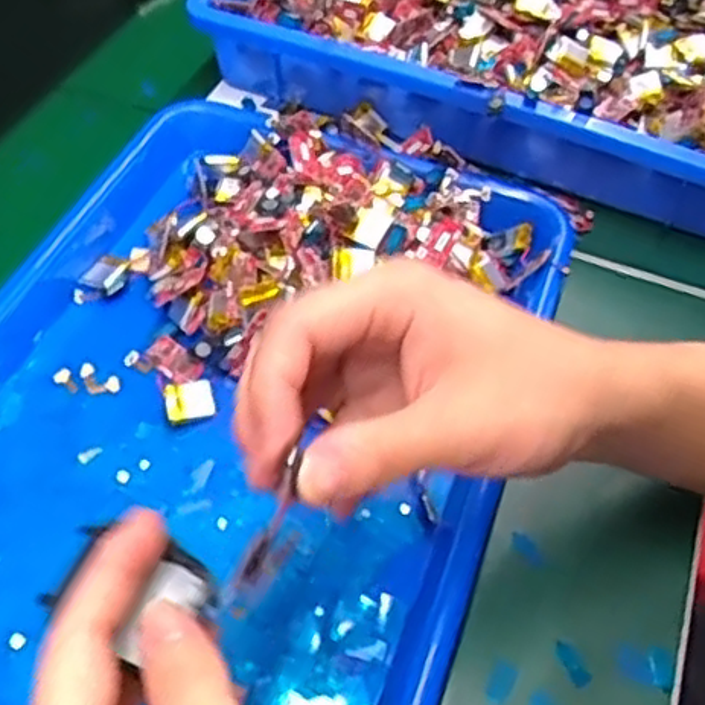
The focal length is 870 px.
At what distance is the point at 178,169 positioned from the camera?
493 millimetres

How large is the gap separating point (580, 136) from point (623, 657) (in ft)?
0.823

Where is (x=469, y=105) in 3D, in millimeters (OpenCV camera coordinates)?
(65, -137, 465)

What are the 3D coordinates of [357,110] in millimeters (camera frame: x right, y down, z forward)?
(3, -146, 509)

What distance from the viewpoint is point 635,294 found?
18.67 inches

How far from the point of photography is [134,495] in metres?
0.389

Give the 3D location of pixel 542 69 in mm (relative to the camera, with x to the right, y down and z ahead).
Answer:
(112, -166, 487)

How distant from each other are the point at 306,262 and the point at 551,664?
200 mm

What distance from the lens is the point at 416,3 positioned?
0.535m

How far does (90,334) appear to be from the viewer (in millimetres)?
438

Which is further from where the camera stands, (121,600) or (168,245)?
(168,245)

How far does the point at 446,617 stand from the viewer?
36.1 cm

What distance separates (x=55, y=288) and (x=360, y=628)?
0.747 feet

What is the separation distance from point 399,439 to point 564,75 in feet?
1.018

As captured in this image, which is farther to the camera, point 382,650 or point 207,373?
point 207,373

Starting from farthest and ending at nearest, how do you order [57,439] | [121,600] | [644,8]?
[644,8] → [57,439] → [121,600]

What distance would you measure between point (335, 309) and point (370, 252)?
0.151 meters

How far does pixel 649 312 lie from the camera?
1.566 feet

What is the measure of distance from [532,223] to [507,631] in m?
0.206

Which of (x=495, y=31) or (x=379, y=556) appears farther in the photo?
(x=495, y=31)

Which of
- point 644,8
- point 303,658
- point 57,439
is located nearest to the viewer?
point 303,658

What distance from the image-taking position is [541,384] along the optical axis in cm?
28.2

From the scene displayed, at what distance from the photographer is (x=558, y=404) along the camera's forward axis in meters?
0.282
